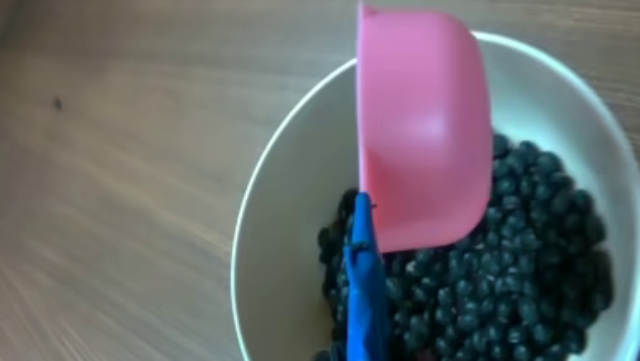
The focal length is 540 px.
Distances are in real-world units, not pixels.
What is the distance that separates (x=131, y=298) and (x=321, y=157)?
0.266 meters

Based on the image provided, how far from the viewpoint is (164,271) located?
17.24 inches

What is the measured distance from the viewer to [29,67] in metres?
0.704

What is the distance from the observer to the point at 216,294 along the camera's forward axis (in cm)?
39.7

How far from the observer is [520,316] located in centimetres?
21.2

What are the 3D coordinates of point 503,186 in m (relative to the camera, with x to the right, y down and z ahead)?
(0.081, 0.003, 0.231)

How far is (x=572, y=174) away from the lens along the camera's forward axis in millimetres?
221

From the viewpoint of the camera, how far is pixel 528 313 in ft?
0.681

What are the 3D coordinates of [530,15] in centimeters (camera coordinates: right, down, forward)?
(12.2, -9.5, 30.2)

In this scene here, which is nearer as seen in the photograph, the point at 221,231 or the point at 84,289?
the point at 221,231

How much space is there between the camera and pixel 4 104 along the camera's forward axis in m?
0.719

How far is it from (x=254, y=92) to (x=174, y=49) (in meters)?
0.131

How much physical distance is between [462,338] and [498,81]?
11.0cm

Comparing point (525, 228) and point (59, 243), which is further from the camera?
point (59, 243)

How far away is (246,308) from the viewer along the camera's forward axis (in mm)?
240

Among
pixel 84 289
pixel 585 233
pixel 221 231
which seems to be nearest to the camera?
pixel 585 233

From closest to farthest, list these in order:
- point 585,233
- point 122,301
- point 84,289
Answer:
point 585,233
point 122,301
point 84,289

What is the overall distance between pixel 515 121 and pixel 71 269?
0.436 metres

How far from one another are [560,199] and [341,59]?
211 mm

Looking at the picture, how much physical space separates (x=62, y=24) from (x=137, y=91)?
0.224 meters

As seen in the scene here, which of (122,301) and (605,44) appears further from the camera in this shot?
(122,301)

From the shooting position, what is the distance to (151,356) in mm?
421

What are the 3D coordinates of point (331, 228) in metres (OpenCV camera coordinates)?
(0.007, 0.024, 0.275)
